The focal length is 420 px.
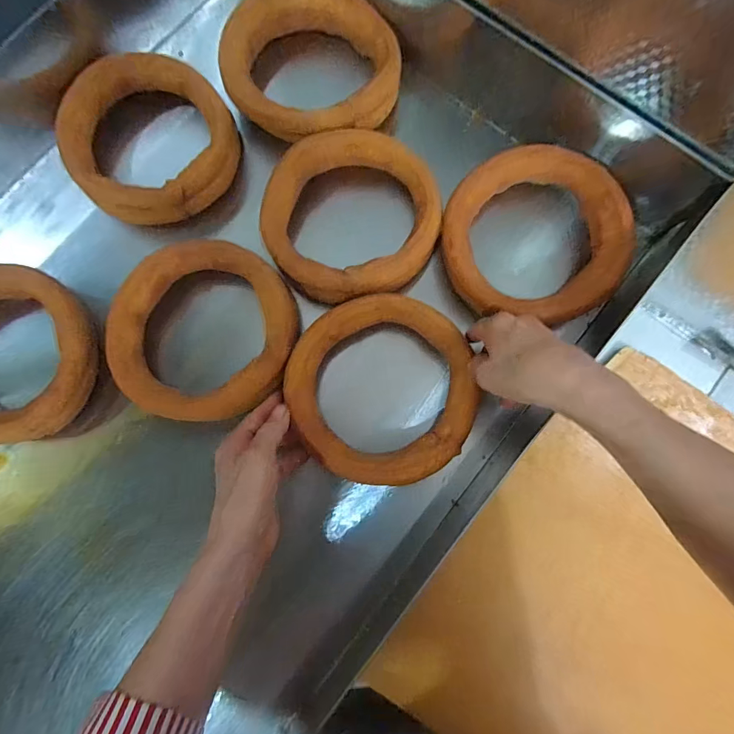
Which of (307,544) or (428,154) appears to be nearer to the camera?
(307,544)

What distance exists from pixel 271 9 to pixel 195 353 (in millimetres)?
396

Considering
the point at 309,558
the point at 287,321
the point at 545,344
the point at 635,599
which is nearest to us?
the point at 545,344

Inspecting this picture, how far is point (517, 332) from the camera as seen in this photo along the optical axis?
31.7cm

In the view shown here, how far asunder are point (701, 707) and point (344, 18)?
0.884 metres

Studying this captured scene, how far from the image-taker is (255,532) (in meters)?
0.303

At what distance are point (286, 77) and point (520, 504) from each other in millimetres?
607

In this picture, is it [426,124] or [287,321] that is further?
[426,124]

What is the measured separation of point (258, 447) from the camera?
327 mm

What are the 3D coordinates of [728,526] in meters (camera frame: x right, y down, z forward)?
(0.198, 0.087, 0.231)

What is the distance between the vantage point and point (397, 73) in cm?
47.5

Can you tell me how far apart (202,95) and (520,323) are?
1.386 ft

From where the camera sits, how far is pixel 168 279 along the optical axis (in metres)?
0.433

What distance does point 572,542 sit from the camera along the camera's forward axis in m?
0.488

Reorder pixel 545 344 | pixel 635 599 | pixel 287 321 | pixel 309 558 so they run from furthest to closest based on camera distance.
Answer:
pixel 635 599 → pixel 309 558 → pixel 287 321 → pixel 545 344

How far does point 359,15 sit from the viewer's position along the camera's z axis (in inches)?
18.45

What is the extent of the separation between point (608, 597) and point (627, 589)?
0.024 m

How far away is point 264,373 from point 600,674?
0.511 metres

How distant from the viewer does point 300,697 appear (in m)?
0.405

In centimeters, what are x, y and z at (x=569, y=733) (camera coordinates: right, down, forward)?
(22.4, 40.6, 46.6)

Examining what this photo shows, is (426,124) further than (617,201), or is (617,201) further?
(426,124)

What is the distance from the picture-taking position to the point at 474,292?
420mm

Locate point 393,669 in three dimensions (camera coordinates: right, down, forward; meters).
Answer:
(0.029, 0.328, 0.457)
